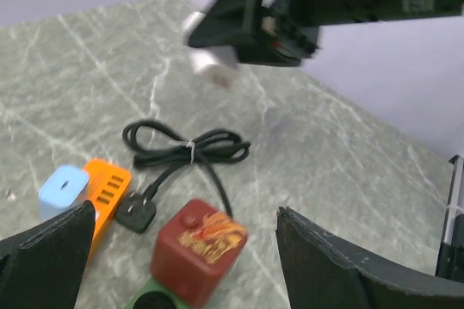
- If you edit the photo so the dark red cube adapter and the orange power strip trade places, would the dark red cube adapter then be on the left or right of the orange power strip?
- left
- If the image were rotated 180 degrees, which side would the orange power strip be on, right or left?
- right
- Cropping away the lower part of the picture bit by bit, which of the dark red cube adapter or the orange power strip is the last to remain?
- the orange power strip
